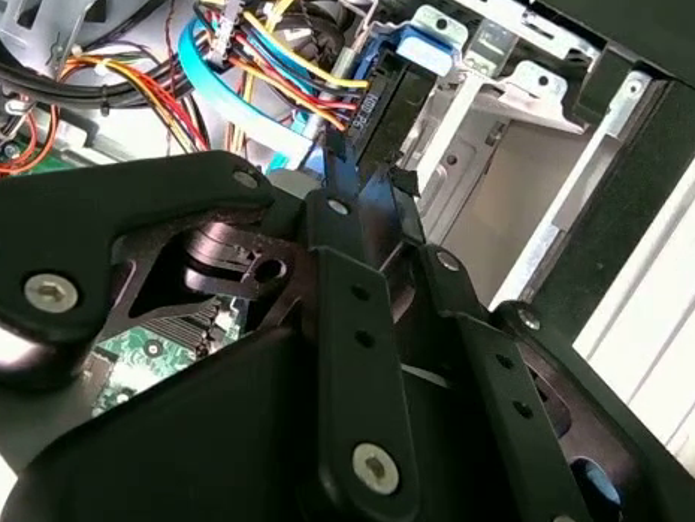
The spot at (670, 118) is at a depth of 18 centimetres.
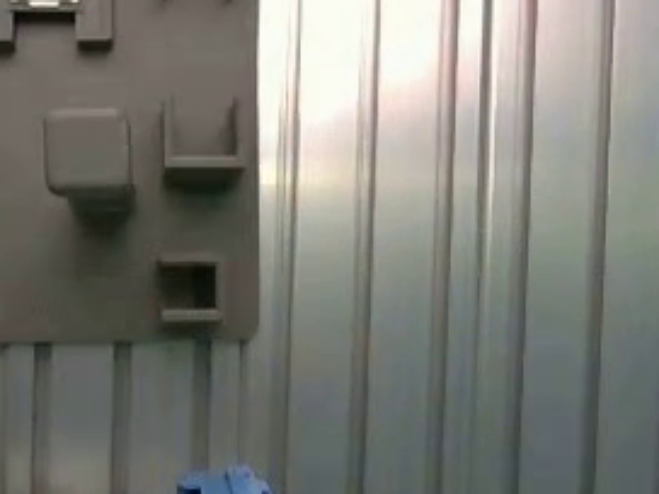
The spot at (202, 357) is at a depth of 47 centimetres.
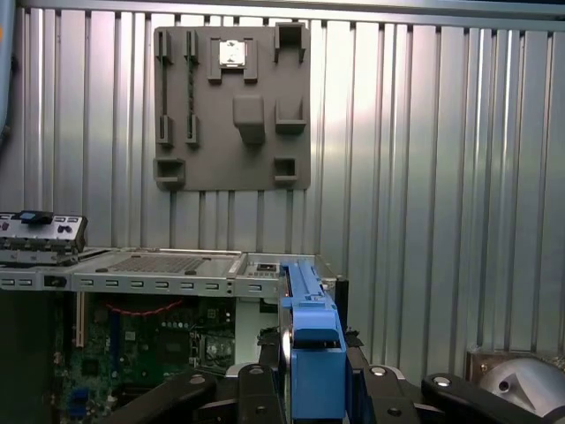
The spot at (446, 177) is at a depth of 48 centimetres.
